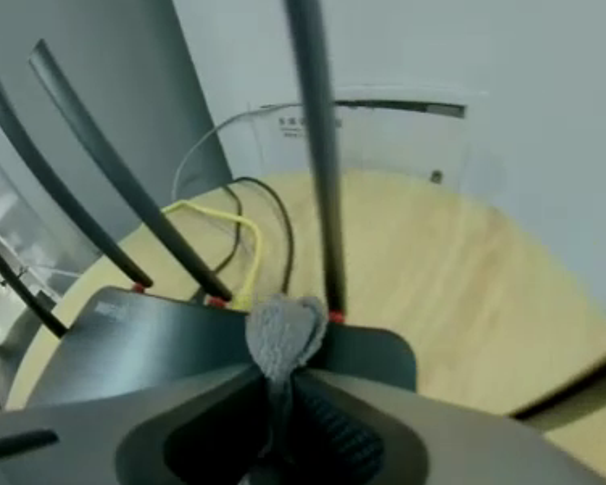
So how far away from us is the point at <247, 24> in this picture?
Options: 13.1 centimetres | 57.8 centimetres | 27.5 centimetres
27.5 centimetres

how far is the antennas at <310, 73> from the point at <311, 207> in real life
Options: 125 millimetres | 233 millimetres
233 millimetres

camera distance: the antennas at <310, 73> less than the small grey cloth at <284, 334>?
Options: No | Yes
Yes

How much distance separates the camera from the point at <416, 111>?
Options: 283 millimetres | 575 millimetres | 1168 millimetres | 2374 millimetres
283 millimetres

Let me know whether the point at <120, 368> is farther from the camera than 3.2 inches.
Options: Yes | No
Yes

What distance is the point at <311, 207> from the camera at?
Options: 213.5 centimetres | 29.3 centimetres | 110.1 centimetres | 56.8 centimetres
29.3 centimetres

